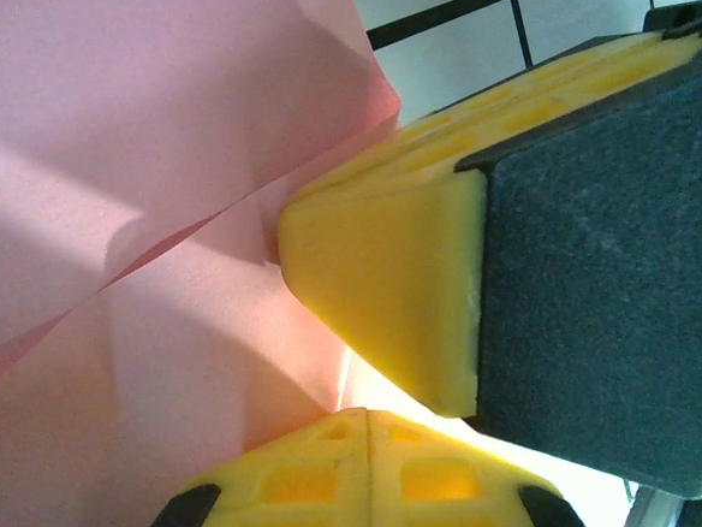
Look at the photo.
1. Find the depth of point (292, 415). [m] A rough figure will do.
0.09 m
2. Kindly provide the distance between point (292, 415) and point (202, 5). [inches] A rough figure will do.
3 in
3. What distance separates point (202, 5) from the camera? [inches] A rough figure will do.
3 in
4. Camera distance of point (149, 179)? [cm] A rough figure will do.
7 cm
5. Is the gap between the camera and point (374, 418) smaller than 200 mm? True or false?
true
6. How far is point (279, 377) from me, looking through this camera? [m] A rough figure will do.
0.09 m
